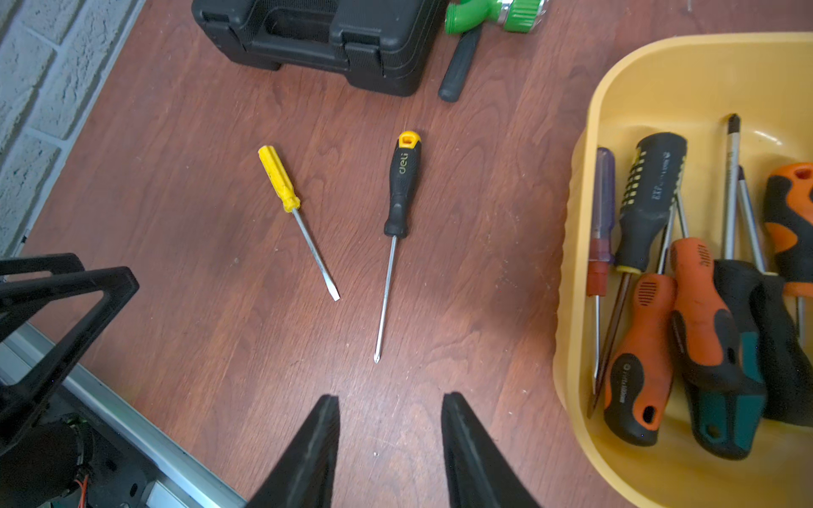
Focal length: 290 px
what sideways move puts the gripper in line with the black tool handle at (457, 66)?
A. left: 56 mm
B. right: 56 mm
B. right: 56 mm
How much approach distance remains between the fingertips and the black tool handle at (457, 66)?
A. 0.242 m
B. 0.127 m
A. 0.242 m
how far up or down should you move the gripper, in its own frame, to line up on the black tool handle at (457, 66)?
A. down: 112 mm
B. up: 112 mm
B. up: 112 mm
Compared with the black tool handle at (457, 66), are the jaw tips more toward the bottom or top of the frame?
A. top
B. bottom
B. bottom
